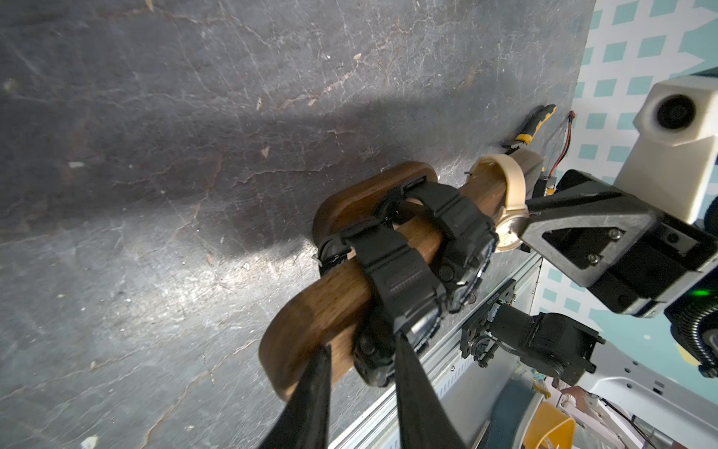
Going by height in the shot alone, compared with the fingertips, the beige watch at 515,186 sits higher.
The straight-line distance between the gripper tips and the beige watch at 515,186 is 151 mm.
